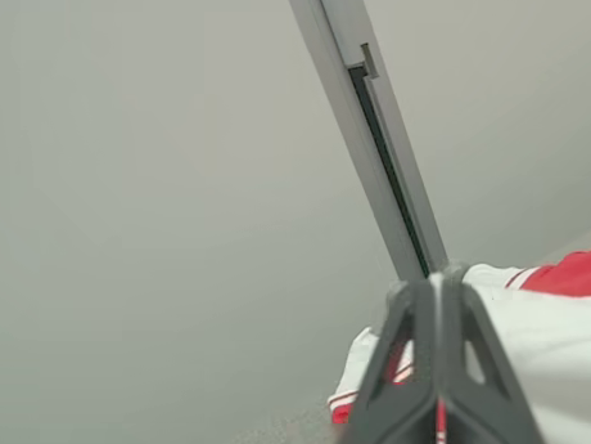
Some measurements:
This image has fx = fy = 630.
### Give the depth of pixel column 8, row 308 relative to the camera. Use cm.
63 centimetres, roughly.

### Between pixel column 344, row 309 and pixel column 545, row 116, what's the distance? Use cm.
32 centimetres or so.

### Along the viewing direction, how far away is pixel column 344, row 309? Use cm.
Maybe 70 centimetres.

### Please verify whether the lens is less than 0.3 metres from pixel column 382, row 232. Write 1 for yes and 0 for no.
0

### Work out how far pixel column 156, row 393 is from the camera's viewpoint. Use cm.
Roughly 68 centimetres.

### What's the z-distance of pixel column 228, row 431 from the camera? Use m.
0.70 metres, roughly.

